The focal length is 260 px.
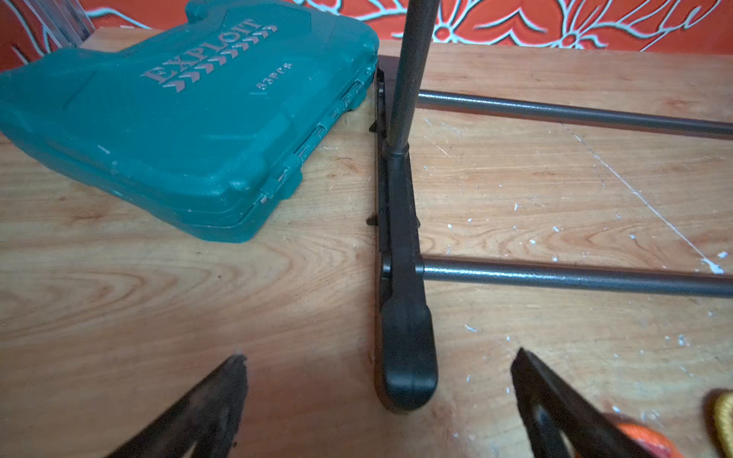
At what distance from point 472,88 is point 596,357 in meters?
0.285

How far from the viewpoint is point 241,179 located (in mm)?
135

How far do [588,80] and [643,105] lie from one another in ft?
0.235

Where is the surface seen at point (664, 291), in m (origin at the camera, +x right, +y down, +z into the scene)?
(0.199, 0.045, 0.174)

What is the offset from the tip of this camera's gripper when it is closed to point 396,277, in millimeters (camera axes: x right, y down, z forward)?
(14, -22, 46)

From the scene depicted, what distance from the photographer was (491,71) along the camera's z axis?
350mm

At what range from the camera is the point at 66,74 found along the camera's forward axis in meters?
0.165

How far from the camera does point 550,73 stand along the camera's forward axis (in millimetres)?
362

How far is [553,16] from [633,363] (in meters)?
0.480

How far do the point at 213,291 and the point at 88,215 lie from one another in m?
0.108

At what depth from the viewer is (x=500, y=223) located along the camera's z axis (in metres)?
0.200

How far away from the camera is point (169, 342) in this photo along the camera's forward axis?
135 millimetres

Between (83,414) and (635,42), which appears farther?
(635,42)

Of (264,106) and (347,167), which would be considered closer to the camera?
(264,106)

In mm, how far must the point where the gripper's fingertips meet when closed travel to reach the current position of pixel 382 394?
36

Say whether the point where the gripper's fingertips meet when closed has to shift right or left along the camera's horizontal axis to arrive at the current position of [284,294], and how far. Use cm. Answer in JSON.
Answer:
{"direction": "left", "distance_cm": 5.2}

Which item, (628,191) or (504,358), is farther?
(628,191)

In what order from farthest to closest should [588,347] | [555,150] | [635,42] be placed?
1. [635,42]
2. [555,150]
3. [588,347]

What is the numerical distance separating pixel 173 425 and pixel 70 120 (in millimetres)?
175

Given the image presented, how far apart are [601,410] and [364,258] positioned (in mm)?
150

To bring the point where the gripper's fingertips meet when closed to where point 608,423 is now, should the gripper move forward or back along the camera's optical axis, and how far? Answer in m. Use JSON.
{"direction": "back", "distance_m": 0.032}

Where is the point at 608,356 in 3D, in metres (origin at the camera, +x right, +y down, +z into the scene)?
(0.140, 0.075, 0.152)

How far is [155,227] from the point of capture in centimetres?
17.2

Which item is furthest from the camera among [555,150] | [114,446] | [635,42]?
[635,42]

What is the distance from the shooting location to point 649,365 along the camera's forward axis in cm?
15.1

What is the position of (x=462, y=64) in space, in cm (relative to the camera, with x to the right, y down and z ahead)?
(12.6, -20.3, 35.5)

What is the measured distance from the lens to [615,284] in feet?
0.561
